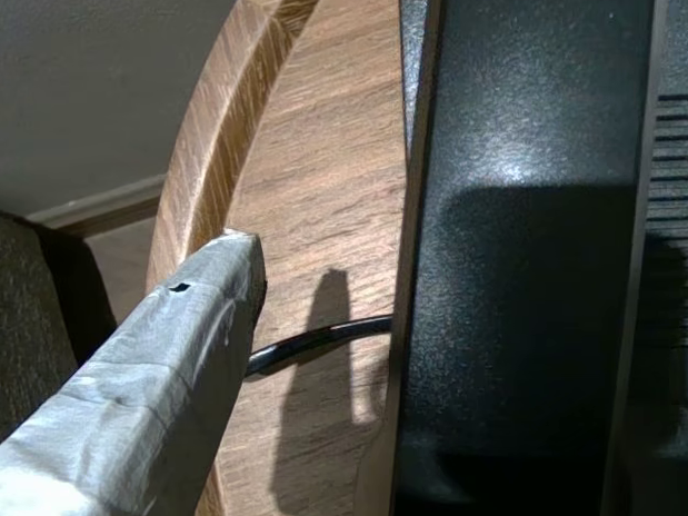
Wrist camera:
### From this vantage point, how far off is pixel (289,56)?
About 227 mm.

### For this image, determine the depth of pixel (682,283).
About 154 mm.

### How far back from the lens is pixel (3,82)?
About 502 mm.

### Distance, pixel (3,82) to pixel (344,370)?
About 388 mm.

